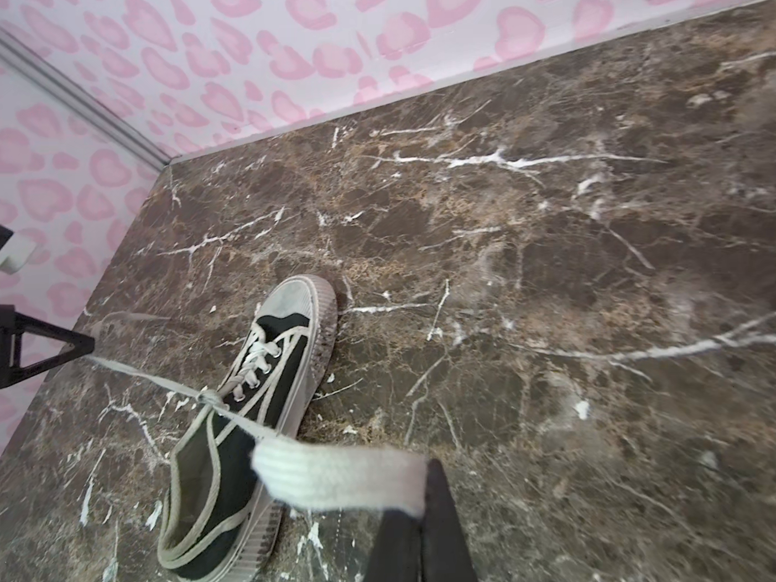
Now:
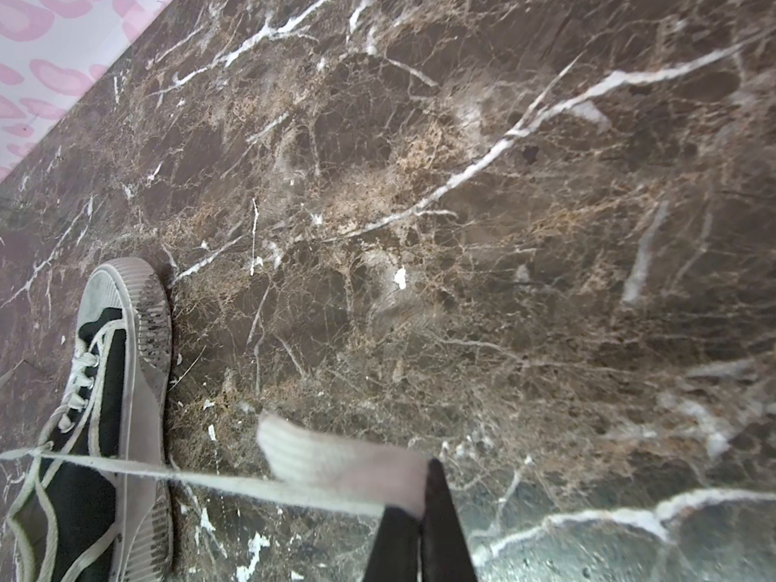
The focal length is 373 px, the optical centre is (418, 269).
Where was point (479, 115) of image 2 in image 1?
[691, 310]
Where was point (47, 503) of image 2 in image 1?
[216, 459]
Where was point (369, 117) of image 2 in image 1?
[580, 265]
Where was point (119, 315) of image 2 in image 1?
[306, 323]
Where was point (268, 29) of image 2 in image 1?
[498, 157]
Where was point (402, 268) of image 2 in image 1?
[586, 401]
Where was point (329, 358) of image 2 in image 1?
[490, 445]
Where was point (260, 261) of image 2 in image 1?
[439, 333]
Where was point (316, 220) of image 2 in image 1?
[506, 324]
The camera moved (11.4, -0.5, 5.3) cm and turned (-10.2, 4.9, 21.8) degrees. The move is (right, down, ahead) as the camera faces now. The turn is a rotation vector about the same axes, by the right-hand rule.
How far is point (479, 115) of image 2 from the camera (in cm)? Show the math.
In image 1: (691, 310)
Lens distortion: small, but non-square pixels can throw off triangulation
Depth ≈ 20.0 cm
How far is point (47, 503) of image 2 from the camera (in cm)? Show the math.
In image 1: (216, 459)
Lens distortion: small, but non-square pixels can throw off triangulation
Depth ≈ 23.7 cm
